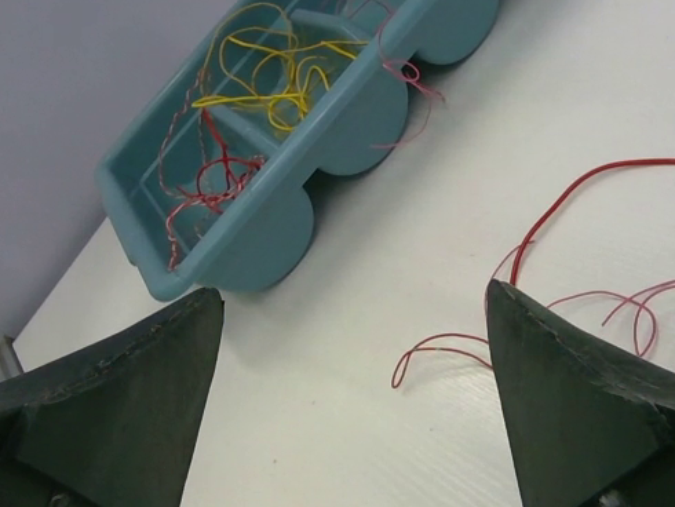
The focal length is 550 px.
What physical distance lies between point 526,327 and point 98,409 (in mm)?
79

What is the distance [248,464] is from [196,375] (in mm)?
273

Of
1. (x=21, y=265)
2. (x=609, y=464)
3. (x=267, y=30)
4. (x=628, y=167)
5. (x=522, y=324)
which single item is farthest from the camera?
(x=21, y=265)

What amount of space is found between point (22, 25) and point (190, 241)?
39.2 centimetres

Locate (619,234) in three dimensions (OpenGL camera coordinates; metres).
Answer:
(0.156, 0.010, -0.291)

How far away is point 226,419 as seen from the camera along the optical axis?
0.412 m

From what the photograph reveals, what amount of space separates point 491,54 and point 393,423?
0.982 feet

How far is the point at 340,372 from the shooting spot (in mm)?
367

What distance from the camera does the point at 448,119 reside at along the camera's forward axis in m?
0.424

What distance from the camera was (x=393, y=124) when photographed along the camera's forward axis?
0.427 metres

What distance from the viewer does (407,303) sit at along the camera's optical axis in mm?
360

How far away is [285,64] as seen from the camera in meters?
0.589

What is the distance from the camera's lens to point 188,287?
0.373 m

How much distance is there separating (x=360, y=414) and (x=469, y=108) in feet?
0.795

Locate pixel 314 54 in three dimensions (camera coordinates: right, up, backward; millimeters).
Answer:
(-22, 191, -514)

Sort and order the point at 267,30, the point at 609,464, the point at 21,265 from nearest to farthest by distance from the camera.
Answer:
the point at 609,464 → the point at 267,30 → the point at 21,265

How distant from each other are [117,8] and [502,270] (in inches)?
24.45

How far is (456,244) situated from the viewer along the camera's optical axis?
0.358 meters

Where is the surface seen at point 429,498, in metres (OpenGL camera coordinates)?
(0.048, -0.128, -0.287)

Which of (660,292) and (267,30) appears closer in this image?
(660,292)

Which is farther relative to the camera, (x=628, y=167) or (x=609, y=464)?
(x=628, y=167)

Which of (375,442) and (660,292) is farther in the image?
(375,442)

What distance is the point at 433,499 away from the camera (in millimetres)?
286
